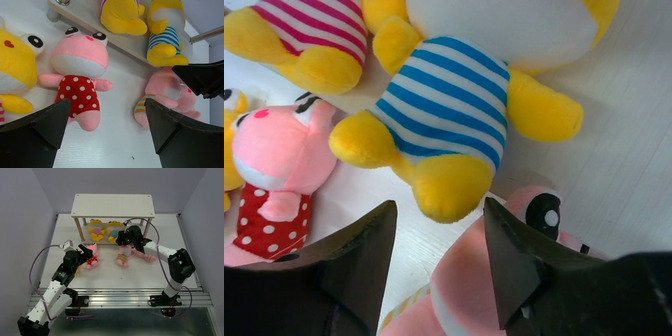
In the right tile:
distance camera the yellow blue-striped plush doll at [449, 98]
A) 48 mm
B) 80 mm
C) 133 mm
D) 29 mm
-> C
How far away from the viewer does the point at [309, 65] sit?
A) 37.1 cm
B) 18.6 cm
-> B
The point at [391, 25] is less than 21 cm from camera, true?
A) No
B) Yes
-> B
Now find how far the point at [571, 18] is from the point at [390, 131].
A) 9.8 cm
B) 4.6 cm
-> A
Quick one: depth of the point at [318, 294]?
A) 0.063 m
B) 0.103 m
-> A
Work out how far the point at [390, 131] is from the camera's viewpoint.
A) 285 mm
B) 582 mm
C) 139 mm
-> C
